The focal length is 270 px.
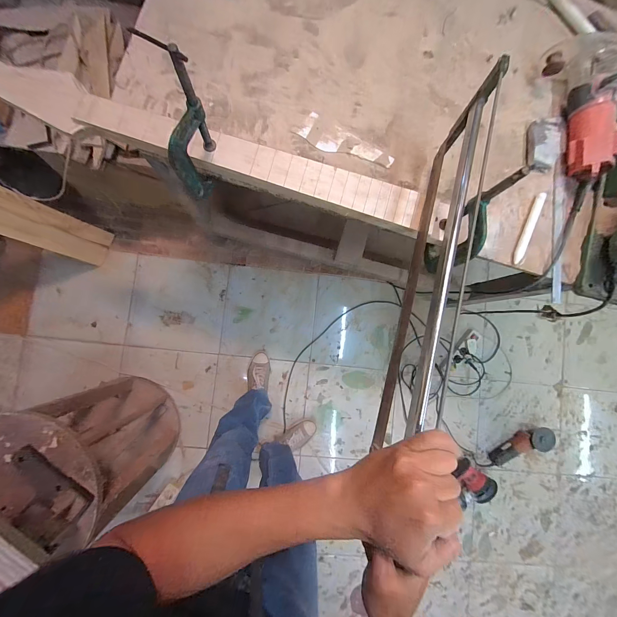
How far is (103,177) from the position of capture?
1052 mm

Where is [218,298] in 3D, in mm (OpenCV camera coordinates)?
(-395, -45, 1187)

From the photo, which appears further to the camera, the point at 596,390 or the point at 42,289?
the point at 596,390

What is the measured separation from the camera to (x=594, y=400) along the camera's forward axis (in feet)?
4.119

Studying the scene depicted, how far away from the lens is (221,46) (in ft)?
1.731

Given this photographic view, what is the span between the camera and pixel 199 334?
3.856 ft

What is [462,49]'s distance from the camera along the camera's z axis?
557 millimetres

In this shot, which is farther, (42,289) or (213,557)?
(42,289)

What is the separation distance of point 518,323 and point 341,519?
1.375 metres

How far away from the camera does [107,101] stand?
18.96 inches

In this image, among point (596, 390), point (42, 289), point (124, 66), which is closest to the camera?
point (124, 66)

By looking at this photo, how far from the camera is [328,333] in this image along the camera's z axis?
1.211 m

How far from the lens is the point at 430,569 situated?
231 mm

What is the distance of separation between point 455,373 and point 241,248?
1105mm

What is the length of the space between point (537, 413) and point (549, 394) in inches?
4.15

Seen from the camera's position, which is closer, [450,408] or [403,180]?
[403,180]

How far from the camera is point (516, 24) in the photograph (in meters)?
0.560

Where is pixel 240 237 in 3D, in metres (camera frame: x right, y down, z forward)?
(-0.260, -0.273, 1.039)

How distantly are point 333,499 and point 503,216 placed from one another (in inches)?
23.35

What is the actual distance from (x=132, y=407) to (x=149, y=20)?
1206 mm

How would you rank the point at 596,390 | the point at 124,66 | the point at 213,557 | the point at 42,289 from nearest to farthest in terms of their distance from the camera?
the point at 213,557, the point at 124,66, the point at 42,289, the point at 596,390

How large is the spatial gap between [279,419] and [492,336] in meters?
1.034

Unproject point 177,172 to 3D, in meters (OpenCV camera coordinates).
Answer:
(-0.210, -0.219, 0.436)
